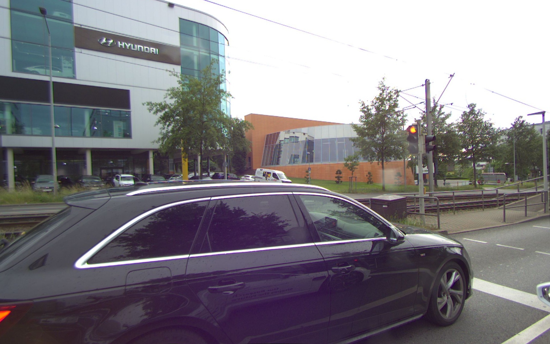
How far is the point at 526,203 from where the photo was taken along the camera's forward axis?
43.8 feet

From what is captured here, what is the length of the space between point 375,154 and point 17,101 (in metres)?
39.9

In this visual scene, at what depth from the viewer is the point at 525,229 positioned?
26.9ft

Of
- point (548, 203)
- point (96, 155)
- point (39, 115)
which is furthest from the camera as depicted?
point (96, 155)

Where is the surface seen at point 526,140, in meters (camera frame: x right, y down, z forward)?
(51.87, -6.80, 58.60)

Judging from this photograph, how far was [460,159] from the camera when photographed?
47952 millimetres

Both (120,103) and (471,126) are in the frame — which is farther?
(471,126)

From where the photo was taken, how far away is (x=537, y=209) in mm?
11819

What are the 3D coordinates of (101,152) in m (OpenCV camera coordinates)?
(-23.28, -2.75, 37.46)

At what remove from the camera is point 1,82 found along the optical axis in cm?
2534

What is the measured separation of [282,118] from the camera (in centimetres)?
6832

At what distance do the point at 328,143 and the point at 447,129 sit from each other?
31354 mm

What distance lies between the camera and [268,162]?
2599 inches

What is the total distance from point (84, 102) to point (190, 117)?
1336 cm

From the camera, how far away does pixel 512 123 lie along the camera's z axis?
59408 millimetres

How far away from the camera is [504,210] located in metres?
11.8

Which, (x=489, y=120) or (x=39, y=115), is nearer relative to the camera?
(x=39, y=115)

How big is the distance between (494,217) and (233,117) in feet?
69.4

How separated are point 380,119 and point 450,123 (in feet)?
51.5

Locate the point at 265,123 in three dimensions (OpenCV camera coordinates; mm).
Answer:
(-2556, -11297, 65520)

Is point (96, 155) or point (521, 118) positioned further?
point (521, 118)

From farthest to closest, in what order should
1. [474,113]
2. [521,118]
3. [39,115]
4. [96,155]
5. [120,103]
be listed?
[521,118], [474,113], [96,155], [120,103], [39,115]

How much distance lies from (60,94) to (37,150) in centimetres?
1093
